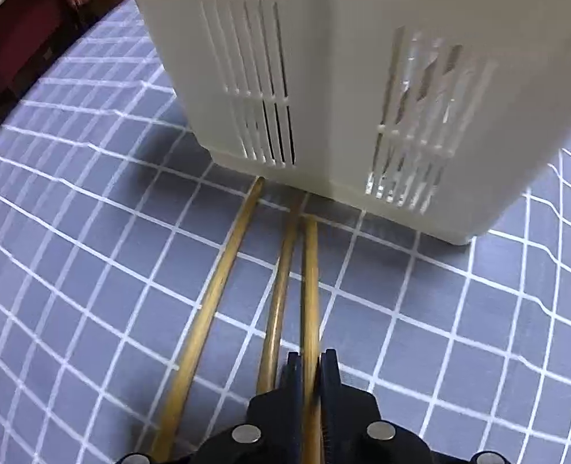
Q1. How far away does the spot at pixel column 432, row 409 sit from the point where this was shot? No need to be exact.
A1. 5 in

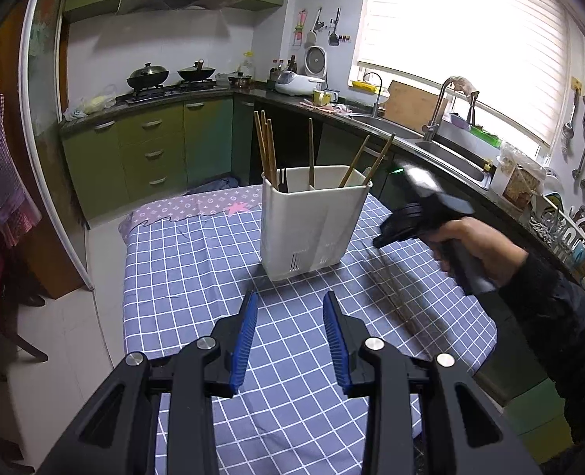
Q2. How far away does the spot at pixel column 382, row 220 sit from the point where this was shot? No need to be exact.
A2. 22 in

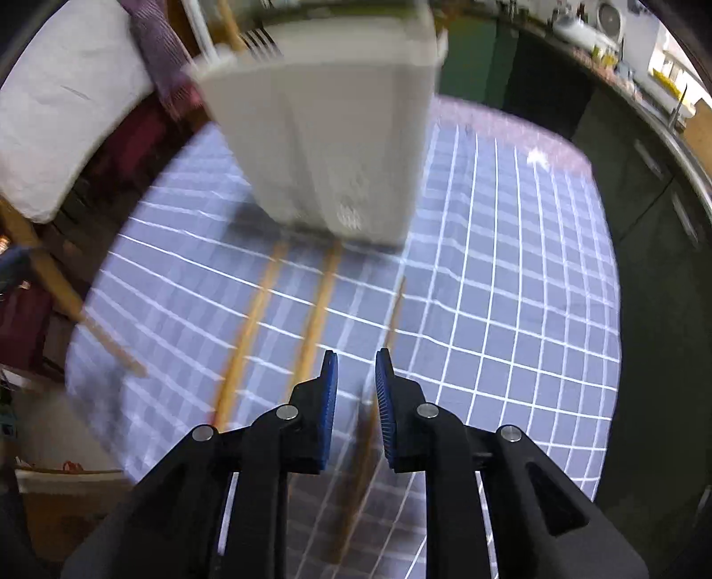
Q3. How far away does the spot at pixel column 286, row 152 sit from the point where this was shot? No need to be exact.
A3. 6 in

